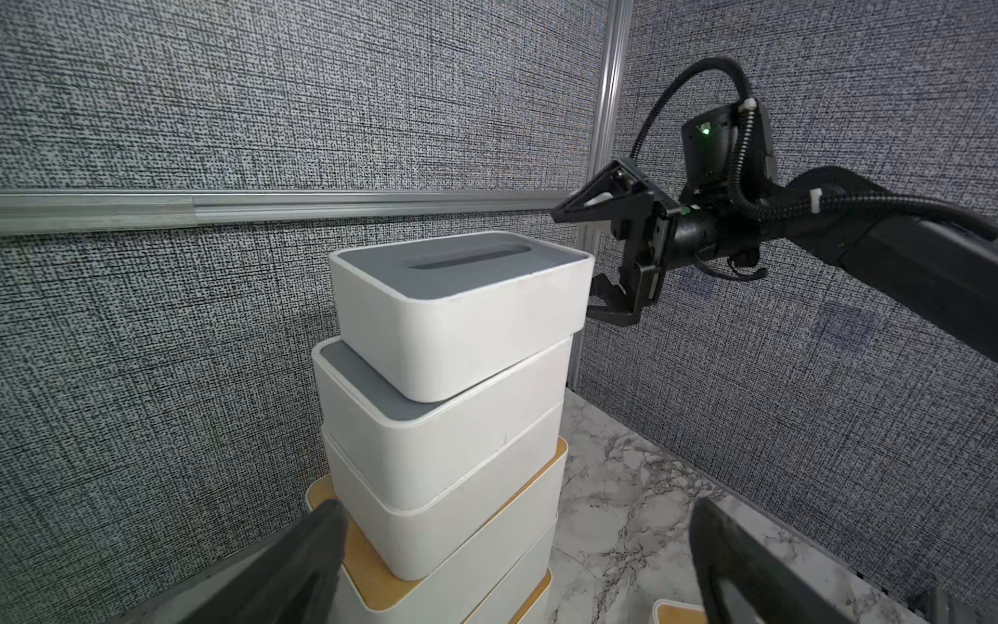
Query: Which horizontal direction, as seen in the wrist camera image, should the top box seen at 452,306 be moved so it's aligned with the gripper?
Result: right
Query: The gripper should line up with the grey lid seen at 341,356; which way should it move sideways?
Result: left
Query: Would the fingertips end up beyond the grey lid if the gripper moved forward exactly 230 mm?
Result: Yes
